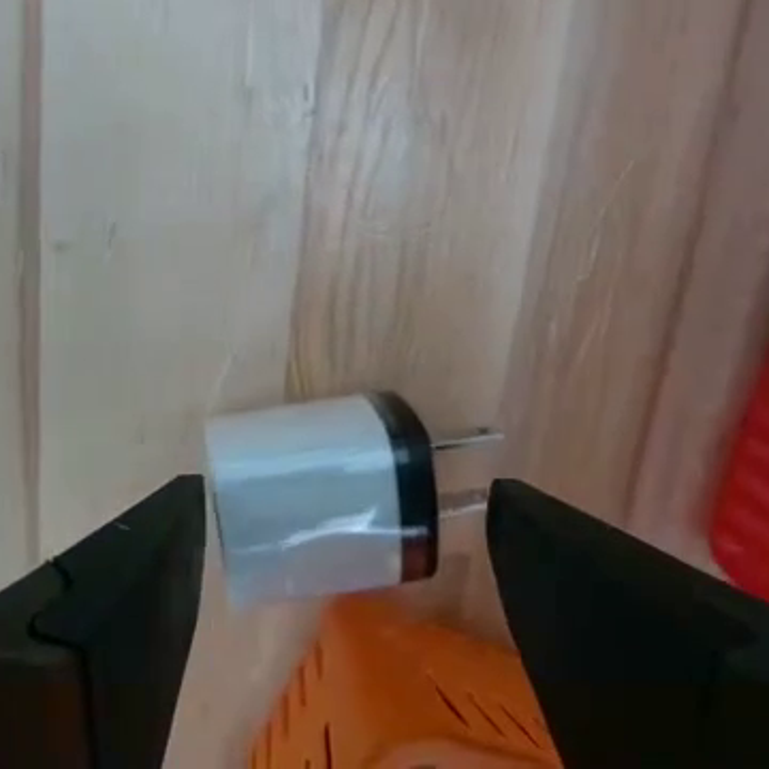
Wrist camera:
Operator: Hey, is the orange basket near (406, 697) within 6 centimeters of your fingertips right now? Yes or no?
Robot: yes
